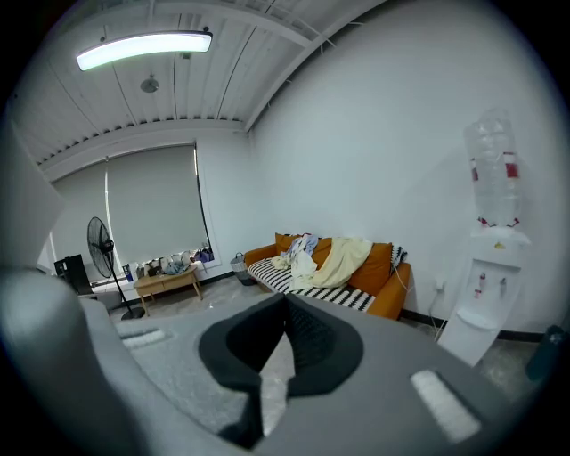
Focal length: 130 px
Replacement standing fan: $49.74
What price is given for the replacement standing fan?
$49.74

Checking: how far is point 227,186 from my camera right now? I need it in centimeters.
220 cm

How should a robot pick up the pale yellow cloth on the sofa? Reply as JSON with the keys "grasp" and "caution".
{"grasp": "pinch a loose fold of the cloth and lift slowly", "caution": "avoid catching the sofa cushions or the other fabric beside it"}

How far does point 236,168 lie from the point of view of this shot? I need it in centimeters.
226 cm

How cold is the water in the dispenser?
The photo can't show that.

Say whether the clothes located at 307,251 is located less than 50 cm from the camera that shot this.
no

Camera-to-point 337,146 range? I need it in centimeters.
106 cm

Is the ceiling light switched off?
No, it's on.

